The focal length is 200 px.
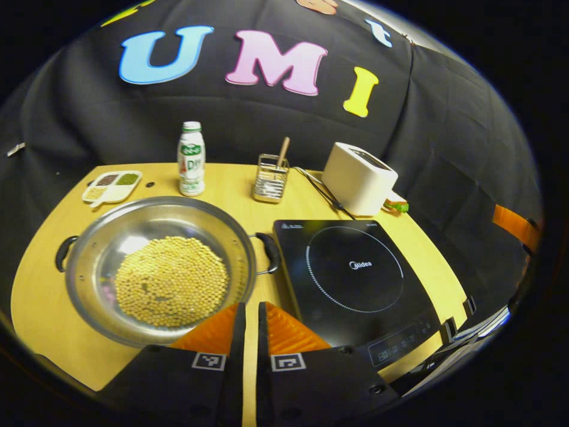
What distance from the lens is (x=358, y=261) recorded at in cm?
31.7

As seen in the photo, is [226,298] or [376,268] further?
[376,268]

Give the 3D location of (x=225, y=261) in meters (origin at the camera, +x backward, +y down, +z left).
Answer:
(-0.293, 0.090, 0.094)

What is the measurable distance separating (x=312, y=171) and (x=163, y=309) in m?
0.72

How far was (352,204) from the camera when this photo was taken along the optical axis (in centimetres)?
52.1

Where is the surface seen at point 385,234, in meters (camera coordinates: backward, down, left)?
(-0.404, 0.054, -0.239)

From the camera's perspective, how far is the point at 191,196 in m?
0.44

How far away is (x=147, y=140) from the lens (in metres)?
0.54

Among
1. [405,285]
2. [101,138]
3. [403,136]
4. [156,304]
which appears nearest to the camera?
[156,304]

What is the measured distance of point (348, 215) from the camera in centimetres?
54.1

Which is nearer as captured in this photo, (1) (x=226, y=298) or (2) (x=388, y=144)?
(1) (x=226, y=298)

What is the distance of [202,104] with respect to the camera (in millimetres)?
548

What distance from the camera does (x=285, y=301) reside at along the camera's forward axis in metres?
0.27

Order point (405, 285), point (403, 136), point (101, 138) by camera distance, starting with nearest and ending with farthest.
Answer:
point (405, 285)
point (101, 138)
point (403, 136)

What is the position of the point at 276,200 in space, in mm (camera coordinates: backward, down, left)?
(-493, -38, 19)

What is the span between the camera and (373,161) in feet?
1.80

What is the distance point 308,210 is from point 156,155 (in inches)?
23.90

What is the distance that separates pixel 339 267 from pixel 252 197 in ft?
1.03

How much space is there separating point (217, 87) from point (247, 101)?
131 mm

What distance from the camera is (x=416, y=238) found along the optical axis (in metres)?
0.55

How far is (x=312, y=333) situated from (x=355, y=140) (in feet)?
3.29

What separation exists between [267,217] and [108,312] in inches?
15.29
